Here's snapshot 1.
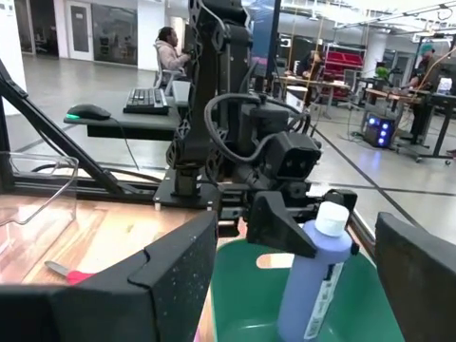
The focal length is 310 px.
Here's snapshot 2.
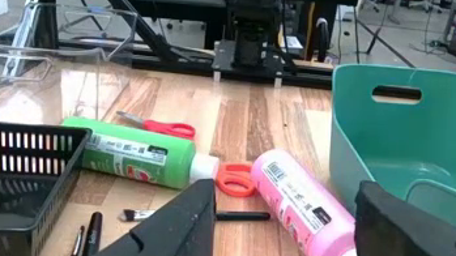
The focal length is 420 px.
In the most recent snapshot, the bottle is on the right.
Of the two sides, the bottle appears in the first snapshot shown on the right.
